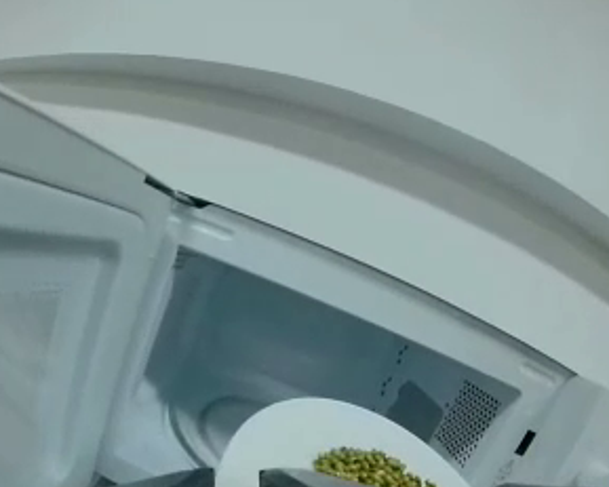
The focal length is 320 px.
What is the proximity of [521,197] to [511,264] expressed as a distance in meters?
0.207

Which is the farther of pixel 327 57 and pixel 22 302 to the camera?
pixel 327 57

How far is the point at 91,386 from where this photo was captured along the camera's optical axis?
0.491 feet

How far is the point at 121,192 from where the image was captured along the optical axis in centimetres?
13.4

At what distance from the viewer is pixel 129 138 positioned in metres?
1.068

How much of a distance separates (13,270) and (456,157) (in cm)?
104.1

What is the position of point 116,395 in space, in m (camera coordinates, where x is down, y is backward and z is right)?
(0.104, -0.181, -0.131)

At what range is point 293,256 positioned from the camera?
203 millimetres

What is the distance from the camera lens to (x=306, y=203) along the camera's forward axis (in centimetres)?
98.6

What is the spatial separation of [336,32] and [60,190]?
3.253 feet

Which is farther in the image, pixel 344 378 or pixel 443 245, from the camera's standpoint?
pixel 443 245

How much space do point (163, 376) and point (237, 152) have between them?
83.2 cm

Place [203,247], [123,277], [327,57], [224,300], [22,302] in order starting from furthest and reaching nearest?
[327,57], [224,300], [203,247], [123,277], [22,302]

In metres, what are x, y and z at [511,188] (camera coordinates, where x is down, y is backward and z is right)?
(-0.184, -0.932, 0.619)

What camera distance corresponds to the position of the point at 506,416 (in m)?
0.213

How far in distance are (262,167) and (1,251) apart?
0.960 m

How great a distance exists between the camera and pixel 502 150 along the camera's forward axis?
80.9 centimetres

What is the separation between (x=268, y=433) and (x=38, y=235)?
129mm

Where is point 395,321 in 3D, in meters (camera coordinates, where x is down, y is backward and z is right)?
(0.049, -0.206, 0.061)

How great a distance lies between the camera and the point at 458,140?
0.858m

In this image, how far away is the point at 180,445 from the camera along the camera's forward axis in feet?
0.765

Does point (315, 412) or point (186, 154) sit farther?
point (186, 154)

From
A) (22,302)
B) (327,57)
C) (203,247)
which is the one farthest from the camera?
(327,57)
